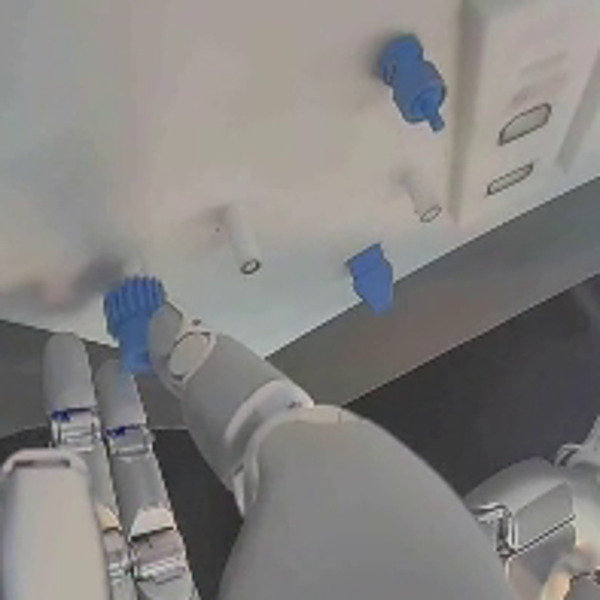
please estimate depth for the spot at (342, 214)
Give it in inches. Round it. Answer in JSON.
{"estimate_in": 7}

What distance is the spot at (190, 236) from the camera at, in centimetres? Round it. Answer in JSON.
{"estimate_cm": 14}

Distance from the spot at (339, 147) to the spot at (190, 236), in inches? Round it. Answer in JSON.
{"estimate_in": 2}

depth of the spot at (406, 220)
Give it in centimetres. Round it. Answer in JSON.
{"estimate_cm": 21}

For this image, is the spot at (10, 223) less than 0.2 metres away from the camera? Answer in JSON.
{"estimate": true}

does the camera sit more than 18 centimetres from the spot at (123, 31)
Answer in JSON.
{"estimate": false}

